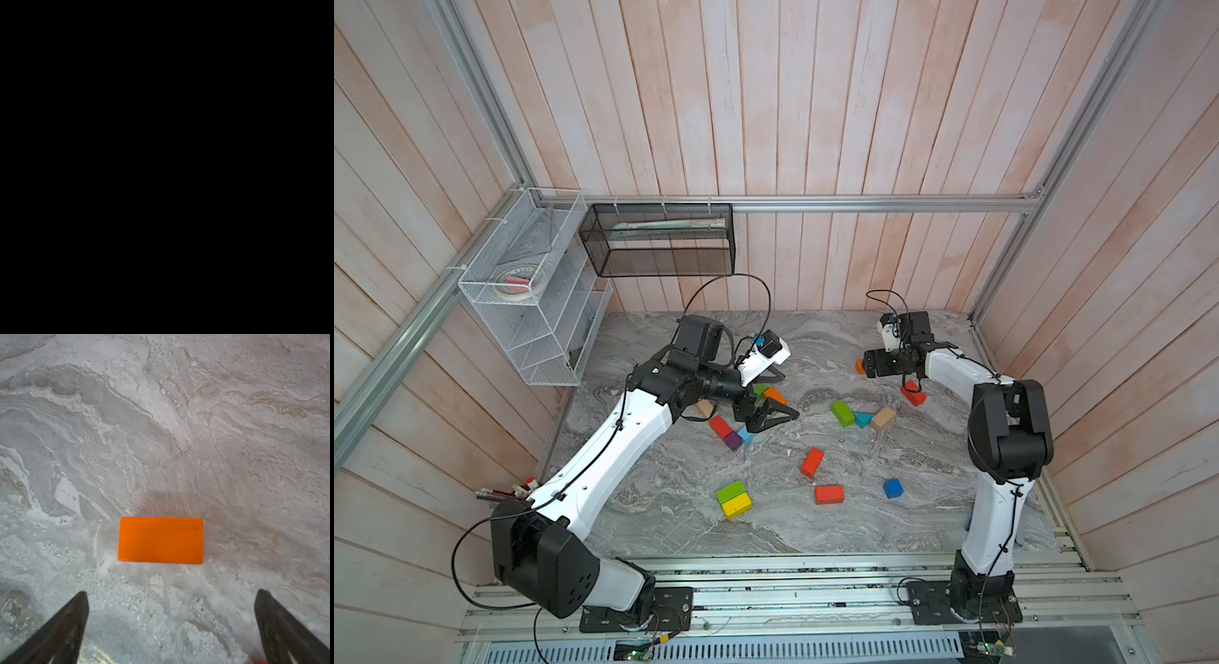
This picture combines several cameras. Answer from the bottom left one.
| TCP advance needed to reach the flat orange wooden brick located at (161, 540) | 1.6 in. |
